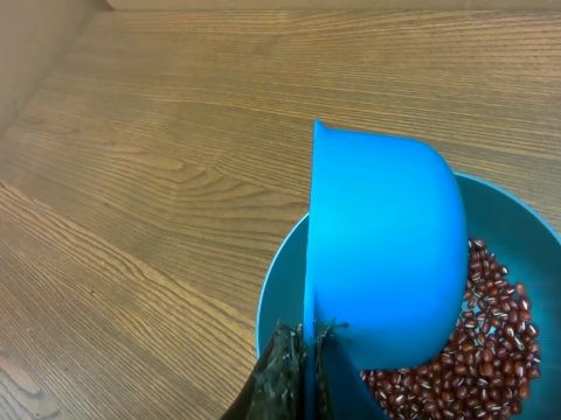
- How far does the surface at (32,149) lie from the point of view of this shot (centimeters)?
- approx. 65.9 cm
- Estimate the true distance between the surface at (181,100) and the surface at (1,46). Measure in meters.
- approx. 0.420 m
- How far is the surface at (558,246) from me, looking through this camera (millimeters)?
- approx. 163 mm
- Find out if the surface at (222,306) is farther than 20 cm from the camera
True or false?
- true
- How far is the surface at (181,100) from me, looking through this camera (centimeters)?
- approx. 53.0 cm
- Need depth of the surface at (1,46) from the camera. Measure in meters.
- approx. 0.707 m
